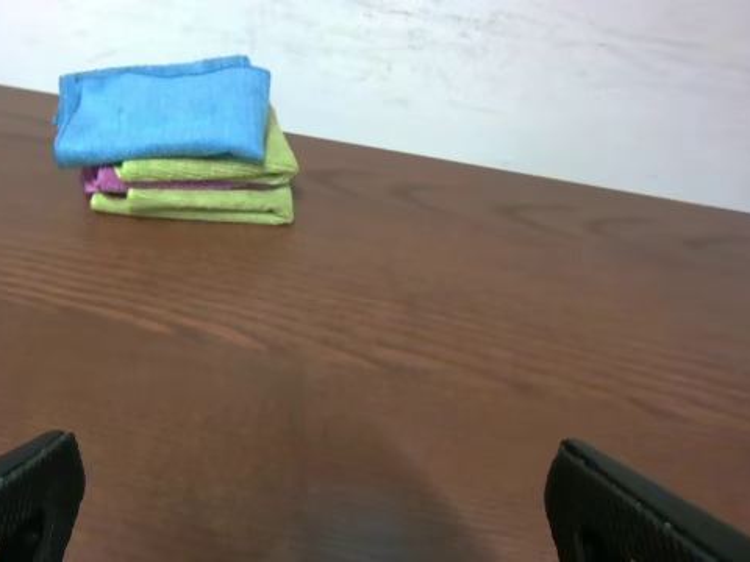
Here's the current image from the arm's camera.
**What is the distance that the fingertips are from the ribbed blue cloth at pixel 167,110?**
37.3 centimetres

